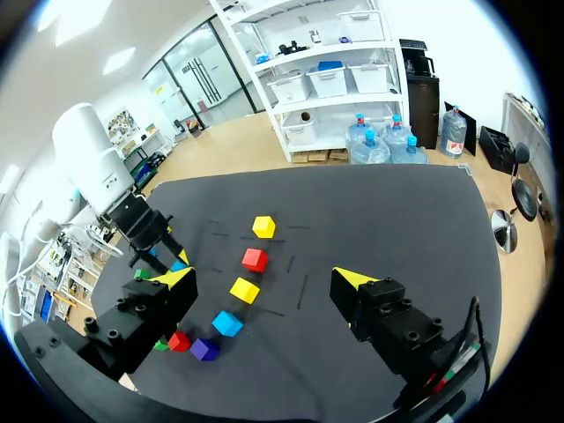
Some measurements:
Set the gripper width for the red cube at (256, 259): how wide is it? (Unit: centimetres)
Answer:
about 3.9 centimetres
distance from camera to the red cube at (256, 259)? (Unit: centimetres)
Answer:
about 29.7 centimetres
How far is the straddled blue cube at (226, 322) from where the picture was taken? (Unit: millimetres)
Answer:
about 236 millimetres
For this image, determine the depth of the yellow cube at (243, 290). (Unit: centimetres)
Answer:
about 26.6 centimetres
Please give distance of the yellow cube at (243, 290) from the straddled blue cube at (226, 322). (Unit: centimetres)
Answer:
about 6.0 centimetres
